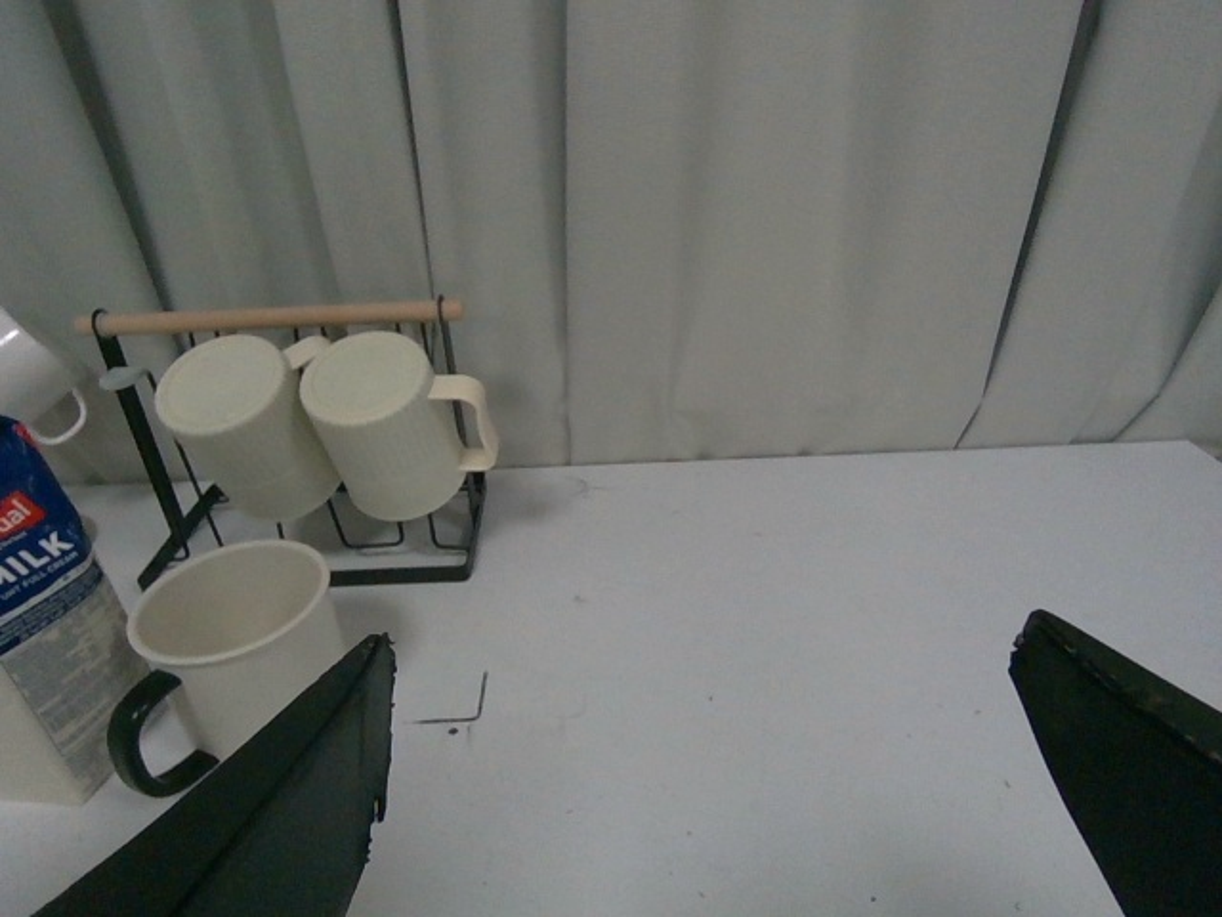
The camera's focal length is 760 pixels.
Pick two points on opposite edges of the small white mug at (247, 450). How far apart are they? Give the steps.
Real size: about 11.6 cm
Opposite edges: (236, 334), (254, 517)
Size in pixels = sqrt((254 - 236)^2 + (517 - 334)^2) = 184 px
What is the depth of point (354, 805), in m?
0.086
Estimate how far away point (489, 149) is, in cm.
48.5
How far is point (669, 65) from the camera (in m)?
0.463
